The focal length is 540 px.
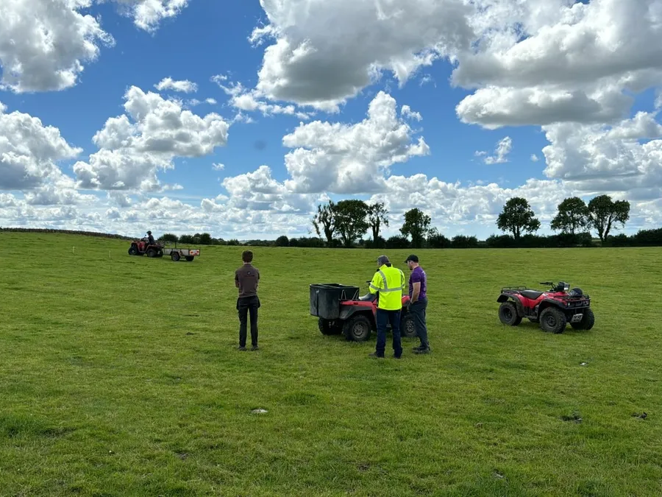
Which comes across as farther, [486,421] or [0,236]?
[0,236]

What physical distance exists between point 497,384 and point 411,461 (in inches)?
159

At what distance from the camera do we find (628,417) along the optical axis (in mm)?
8122

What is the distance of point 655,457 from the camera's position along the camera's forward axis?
6628mm

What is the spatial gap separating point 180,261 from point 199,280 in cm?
1057

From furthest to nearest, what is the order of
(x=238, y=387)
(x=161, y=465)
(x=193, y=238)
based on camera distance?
(x=193, y=238)
(x=238, y=387)
(x=161, y=465)

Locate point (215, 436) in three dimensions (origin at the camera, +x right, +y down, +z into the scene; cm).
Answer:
(-145, 234, 661)

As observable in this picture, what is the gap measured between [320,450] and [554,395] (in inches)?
184

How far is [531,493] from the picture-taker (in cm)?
558

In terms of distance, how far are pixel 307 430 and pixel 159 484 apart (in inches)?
84.9

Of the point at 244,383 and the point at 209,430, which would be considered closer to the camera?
the point at 209,430

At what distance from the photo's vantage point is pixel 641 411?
8428mm

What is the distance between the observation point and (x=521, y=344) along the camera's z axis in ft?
44.8

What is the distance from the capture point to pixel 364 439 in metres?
6.70

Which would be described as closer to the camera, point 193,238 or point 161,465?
point 161,465

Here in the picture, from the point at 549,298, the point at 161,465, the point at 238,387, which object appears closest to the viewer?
the point at 161,465

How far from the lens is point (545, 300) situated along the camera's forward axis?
1576cm

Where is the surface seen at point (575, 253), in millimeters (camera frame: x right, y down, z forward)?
(23293, 504, 53182)

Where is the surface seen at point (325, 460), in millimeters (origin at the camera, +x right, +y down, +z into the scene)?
(-69, 2394, 6080)

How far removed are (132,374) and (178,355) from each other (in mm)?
1782

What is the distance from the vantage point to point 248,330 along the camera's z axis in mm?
14659

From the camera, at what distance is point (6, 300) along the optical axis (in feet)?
60.3

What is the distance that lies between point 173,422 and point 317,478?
238 centimetres
